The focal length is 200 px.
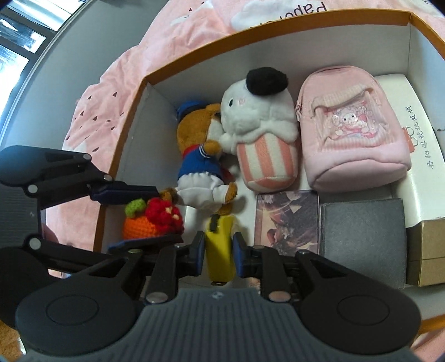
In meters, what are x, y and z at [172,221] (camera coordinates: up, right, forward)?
(-0.025, -0.036, 0.155)

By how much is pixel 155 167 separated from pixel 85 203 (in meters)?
0.142

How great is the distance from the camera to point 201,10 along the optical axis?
32.8 centimetres

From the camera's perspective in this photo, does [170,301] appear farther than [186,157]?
No

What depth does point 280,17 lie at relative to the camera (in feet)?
0.731

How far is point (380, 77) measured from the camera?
0.147m

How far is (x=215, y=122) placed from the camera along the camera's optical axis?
206 mm

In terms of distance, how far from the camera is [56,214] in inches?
10.18

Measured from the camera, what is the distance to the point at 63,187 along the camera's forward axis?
11.2cm

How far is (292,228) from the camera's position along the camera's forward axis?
6.52 inches

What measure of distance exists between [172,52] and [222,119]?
27.2 centimetres

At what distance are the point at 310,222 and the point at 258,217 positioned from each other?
48 millimetres

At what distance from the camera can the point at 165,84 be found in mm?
210

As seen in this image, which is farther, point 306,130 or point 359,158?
point 306,130

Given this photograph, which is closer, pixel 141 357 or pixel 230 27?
pixel 141 357

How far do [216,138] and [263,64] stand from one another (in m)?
0.089

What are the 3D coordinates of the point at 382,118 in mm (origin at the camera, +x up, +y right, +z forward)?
(52, 124, 115)
